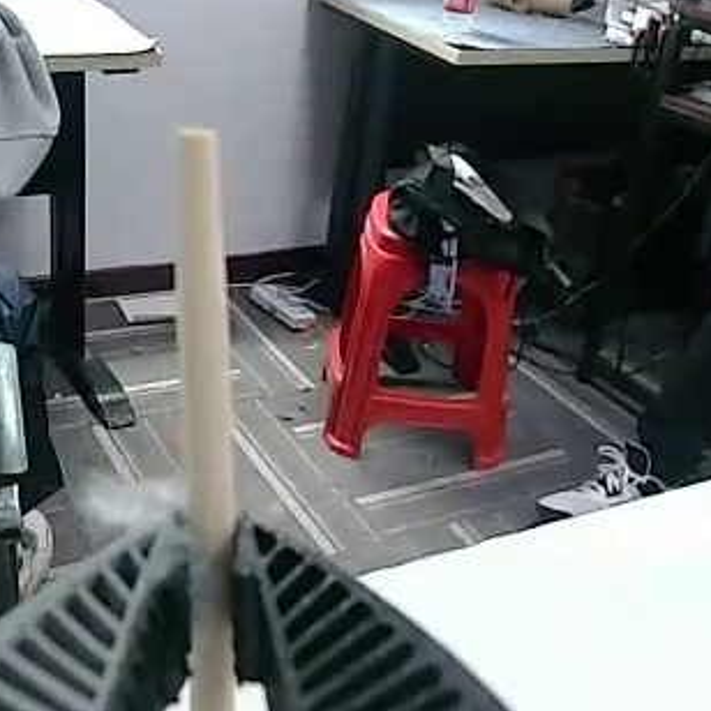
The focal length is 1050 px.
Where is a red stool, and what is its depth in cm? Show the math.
Location: (388, 273)
Edge pixels: (342, 323), (508, 339)
Size in the image = √((508 − 342)² + (339 − 323)²) = 167 px
Physical size ≈ 31.4 cm
Depth = focal length × physical size ÷ size in the image = 1050 × 31.4 ÷ 167 = 197.4 cm
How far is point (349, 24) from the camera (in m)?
2.534
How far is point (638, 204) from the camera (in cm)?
231.2
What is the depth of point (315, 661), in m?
0.101
